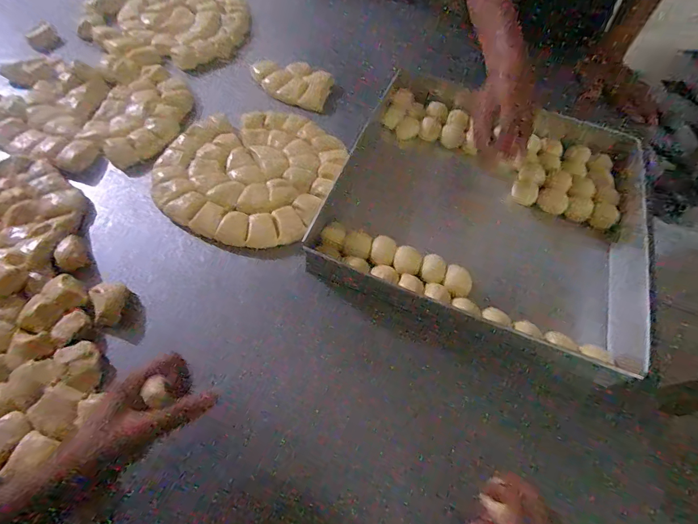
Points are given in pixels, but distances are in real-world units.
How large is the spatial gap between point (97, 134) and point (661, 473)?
0.791m

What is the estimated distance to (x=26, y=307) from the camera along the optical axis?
0.412 m

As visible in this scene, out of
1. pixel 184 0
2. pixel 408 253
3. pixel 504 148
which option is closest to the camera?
pixel 408 253

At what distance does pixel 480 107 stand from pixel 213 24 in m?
0.573

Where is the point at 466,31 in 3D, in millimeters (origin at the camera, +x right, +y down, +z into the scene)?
(201, -394, 624)

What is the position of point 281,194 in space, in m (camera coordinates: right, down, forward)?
(-0.100, -0.100, 0.540)

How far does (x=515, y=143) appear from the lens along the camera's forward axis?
24.40 inches

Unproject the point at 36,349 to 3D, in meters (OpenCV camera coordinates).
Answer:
(-0.333, 0.093, 0.389)

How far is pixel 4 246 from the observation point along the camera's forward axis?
0.456 m

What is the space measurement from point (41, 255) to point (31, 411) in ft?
0.611

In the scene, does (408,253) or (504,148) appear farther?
(504,148)

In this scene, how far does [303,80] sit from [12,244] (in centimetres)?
51.2

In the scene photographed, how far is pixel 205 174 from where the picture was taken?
541mm

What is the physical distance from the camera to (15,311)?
16.67 inches

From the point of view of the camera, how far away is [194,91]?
25.68 inches

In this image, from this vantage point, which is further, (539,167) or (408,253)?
(539,167)

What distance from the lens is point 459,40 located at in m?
0.629

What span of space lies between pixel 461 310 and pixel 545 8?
508mm

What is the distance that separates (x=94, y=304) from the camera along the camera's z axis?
0.429m

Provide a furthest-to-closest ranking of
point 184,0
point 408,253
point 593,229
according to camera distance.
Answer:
point 184,0, point 593,229, point 408,253

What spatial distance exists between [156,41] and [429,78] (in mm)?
534

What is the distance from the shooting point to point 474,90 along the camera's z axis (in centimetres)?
64.0

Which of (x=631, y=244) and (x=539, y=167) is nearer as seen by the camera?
(x=631, y=244)
